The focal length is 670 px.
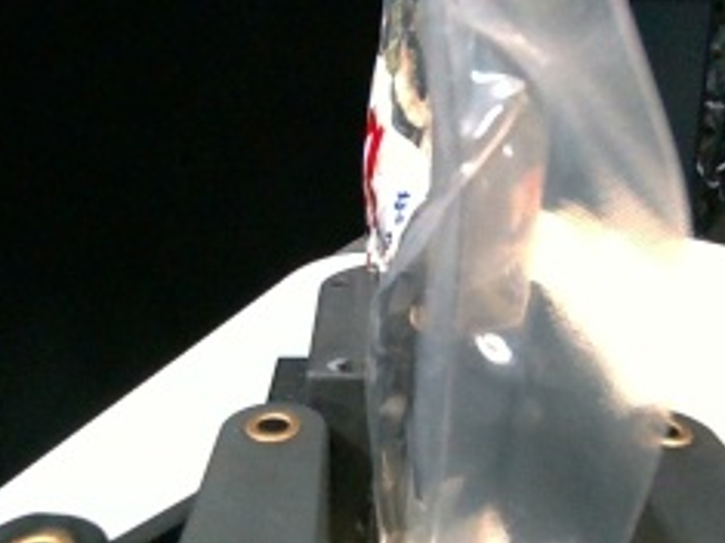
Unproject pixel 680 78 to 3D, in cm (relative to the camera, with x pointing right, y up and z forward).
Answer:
(52.6, 31.9, 110.6)

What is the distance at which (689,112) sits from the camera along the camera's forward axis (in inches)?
44.61

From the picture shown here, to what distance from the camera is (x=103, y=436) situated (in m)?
0.211

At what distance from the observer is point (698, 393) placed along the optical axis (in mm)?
286

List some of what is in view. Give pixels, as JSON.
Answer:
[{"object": "bag", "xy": [510, 211]}]

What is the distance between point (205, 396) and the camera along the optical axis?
9.15 inches

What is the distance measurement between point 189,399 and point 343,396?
0.521 ft

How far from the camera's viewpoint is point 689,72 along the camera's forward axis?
109.2 cm

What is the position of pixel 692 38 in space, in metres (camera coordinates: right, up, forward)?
(0.524, 0.370, 1.060)

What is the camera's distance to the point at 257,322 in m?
0.257

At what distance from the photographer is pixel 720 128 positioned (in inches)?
55.37

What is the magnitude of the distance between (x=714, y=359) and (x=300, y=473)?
286 millimetres

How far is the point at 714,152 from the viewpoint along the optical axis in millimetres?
1386
